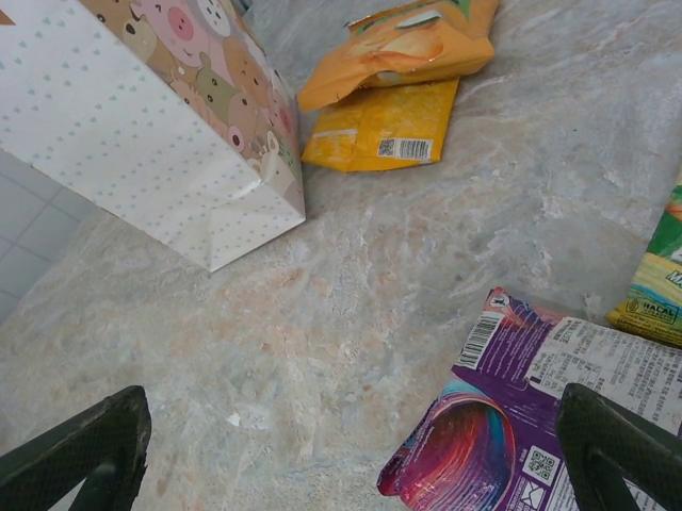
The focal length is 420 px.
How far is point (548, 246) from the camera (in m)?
0.261
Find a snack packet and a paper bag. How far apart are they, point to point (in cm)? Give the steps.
Snack packet: pixel (420, 42), depth ≈ 31.5 cm
Paper bag: pixel (190, 157), depth ≈ 28.1 cm
Difference in the image plane ≈ 18.8 cm
Depth difference = 31.5 − 28.1 = 3.4 cm
Distance = √(difference in the image plane² + depth difference²) = √(18.8² + 3.4²) = 19.1 cm
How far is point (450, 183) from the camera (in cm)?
32.1
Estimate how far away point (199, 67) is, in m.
0.275
